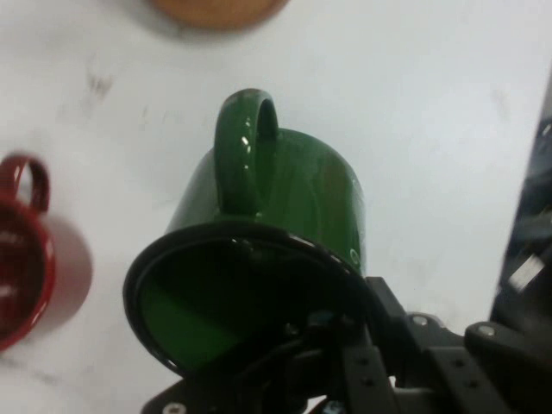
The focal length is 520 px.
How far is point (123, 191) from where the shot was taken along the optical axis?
1.266 feet

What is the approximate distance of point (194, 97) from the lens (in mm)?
399

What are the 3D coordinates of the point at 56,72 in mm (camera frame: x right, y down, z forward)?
(-167, -101, 399)

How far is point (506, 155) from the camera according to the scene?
1.315 ft

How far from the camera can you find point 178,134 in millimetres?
394

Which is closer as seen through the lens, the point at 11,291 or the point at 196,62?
the point at 11,291

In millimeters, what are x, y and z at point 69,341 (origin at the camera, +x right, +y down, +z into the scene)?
(-144, 94, 367)

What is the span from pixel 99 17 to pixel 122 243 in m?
0.177

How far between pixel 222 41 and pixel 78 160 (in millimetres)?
142

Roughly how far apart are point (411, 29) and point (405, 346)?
33.7cm

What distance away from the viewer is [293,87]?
403 millimetres

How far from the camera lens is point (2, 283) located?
35.8cm

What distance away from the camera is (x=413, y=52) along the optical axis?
1.351 feet

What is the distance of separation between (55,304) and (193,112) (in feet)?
0.558

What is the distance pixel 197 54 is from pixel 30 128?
5.37 inches

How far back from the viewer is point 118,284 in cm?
37.4

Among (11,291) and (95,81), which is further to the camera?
(95,81)

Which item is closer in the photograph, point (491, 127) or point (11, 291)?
point (11, 291)

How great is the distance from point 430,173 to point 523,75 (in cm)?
11.0

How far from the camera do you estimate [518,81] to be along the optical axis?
0.411m

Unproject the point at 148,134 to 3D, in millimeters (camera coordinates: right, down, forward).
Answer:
(-96, -54, 393)
